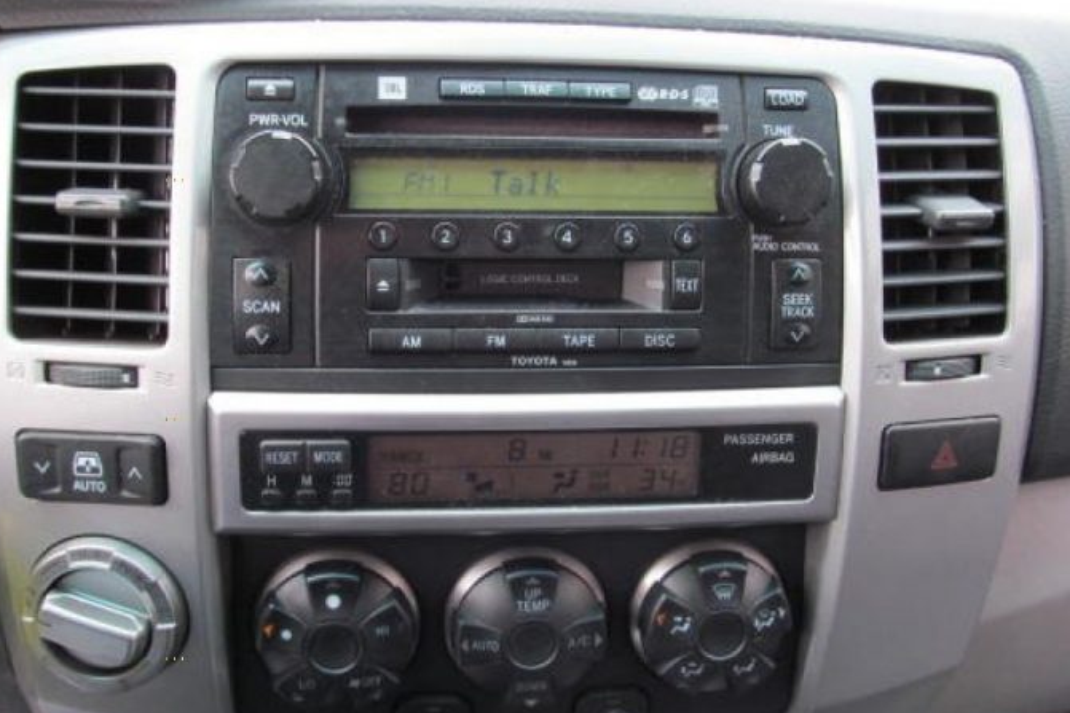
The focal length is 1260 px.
Checking: how far is the center console @ (493, 389) from my camera right now?
Options: 401 mm | 720 mm | 1292 mm
401 mm

Estimate the camera's range to the radio display screen @ (533, 185).
Options: 398 mm | 187 mm
398 mm

What depth would a depth sensor at the camera report for the car stereo head unit @ (522, 222)?
Options: 396 mm | 843 mm | 186 mm | 1792 mm
396 mm

What is the Euclidean distance between the radio display screen @ (533, 185) and the car stereo head unit @ (522, 222)?
12 mm.

